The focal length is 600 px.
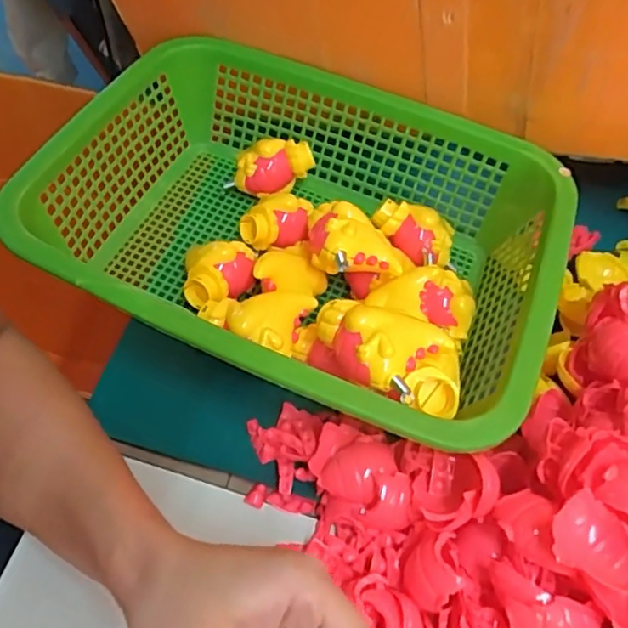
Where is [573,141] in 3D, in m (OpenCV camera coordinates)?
(0.194, -0.131, 0.456)

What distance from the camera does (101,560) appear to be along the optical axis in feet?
0.858

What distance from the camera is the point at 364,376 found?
1.114 ft

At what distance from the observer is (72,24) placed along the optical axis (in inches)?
30.25

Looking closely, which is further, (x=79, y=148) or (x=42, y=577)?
(x=79, y=148)

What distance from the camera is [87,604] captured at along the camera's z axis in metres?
0.330

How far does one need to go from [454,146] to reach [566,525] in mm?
287

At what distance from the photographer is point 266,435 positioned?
0.388m

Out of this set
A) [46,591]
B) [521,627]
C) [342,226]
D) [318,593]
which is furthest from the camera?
[342,226]

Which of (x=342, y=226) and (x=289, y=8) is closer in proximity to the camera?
(x=342, y=226)

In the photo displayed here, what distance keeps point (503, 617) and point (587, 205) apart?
423 millimetres

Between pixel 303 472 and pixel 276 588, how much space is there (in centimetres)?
13.6

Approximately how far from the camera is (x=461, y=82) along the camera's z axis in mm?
465

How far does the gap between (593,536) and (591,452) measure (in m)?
0.043

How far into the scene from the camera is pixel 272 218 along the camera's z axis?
0.443 meters

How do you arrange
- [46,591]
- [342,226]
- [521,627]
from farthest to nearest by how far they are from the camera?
[342,226] > [46,591] > [521,627]

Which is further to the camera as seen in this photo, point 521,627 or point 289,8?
point 289,8

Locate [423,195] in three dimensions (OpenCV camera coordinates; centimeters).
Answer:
(9.1, -9.9, 50.0)

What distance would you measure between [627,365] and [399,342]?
139 mm

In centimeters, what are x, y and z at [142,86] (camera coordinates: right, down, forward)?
(-13.4, -17.8, 45.1)

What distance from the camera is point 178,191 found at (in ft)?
1.669

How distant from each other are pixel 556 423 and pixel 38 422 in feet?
0.950

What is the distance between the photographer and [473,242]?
50.3 cm
